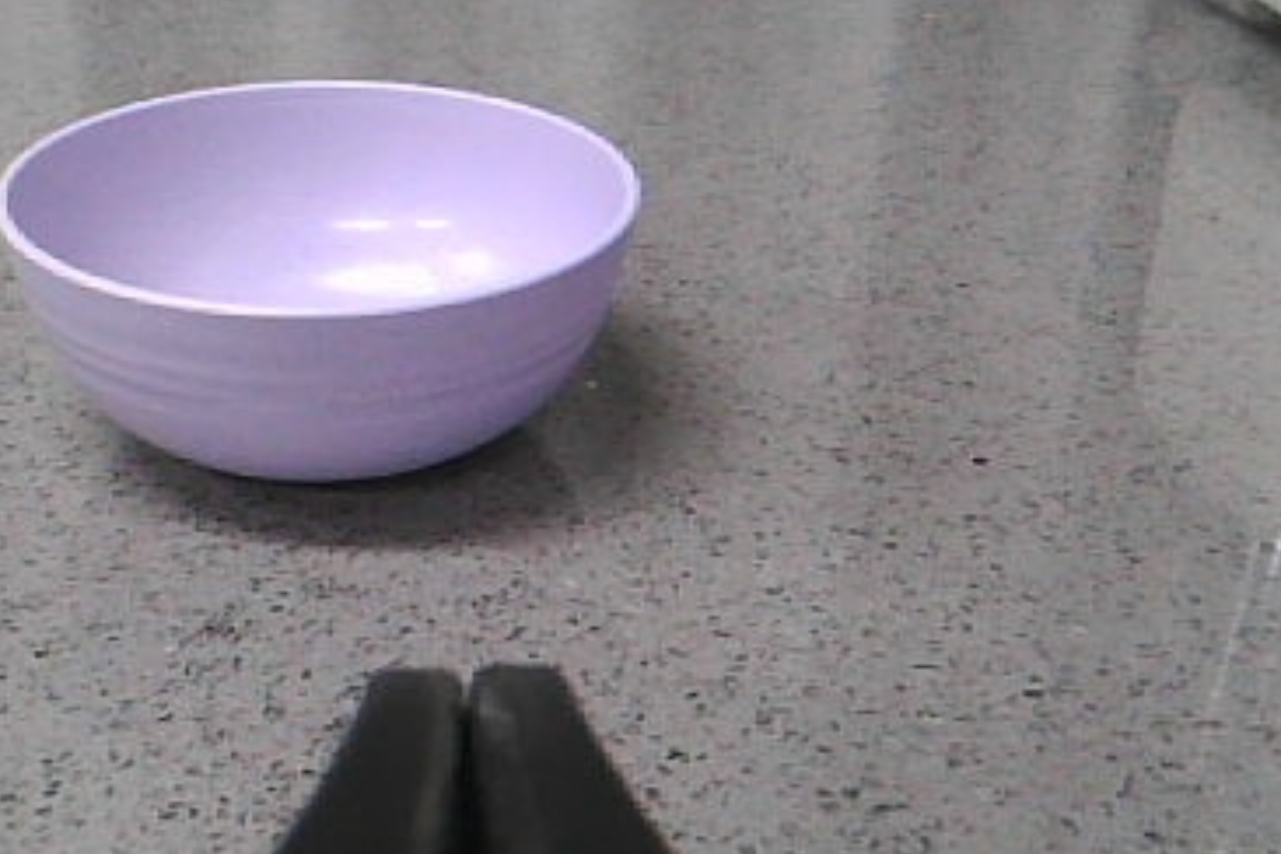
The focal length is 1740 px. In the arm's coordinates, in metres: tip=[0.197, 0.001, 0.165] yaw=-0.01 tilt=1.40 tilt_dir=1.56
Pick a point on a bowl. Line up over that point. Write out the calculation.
Bowl: at (313, 271)
Spot straight below the gripper: below the image
Offset right in the image: about -0.035 m
Offset up in the image: about 0.288 m
Image right, in the arm's axes = (cos(yaw), sin(yaw)) = (cos(-0.01), sin(-0.01)) = (1.000, -0.010)
Image up, in the arm's axes = (-sin(yaw), cos(yaw)) = (0.010, 1.000)
Move = offset right * image right + offset up * image up = -0.035 * (1.000, -0.010) + 0.288 * (0.010, 1.000) = (-0.032, 0.288) m
New position = tip + move = (0.197, 0.001) + (-0.032, 0.288) = (0.165, 0.289) m
Length of the move = sqrt((-0.032)^2 + 0.288^2) = 0.290 m
Already lined up (within 0.02 m)? 0.290 >= 0.02, so no
